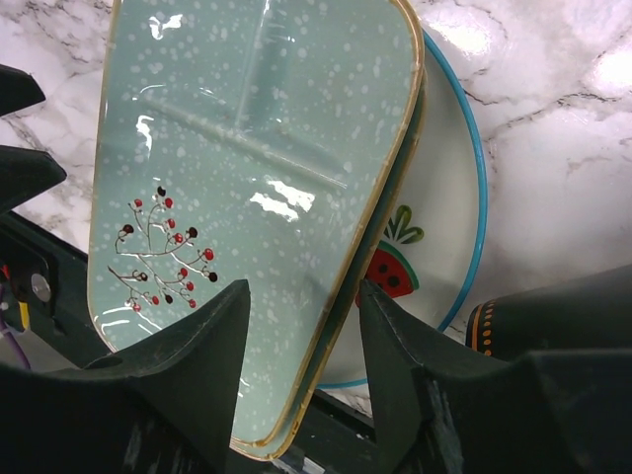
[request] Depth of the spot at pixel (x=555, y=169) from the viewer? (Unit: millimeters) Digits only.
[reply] 158
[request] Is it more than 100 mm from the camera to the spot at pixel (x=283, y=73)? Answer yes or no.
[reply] yes
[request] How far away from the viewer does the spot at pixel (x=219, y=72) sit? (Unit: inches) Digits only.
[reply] 6.5
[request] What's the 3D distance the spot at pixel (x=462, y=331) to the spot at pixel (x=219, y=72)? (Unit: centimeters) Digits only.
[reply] 16.7
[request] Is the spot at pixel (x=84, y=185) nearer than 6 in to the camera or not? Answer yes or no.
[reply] no
